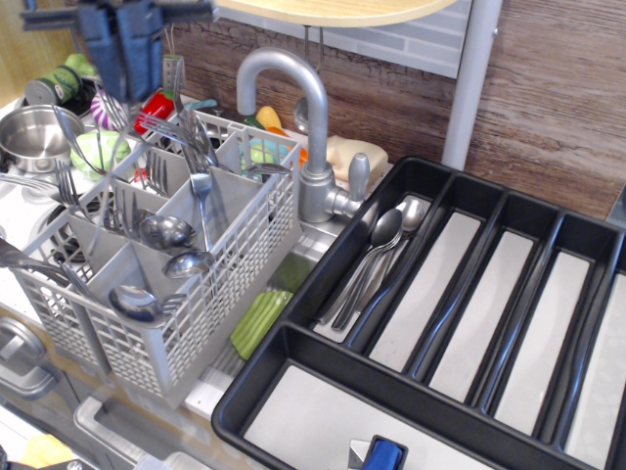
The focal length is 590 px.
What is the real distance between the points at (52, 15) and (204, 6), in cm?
7.8
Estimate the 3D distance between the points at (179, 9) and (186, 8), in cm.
0.4
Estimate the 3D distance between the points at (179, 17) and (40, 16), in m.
0.07
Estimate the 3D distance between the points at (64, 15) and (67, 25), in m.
0.005
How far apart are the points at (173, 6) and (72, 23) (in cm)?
5.3
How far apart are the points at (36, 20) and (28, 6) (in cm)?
0.8
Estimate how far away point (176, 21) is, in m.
0.31
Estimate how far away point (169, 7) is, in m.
0.30
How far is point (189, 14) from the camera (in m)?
0.30
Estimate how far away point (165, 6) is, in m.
0.30
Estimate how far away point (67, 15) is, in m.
0.30
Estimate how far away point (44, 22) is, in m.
0.31
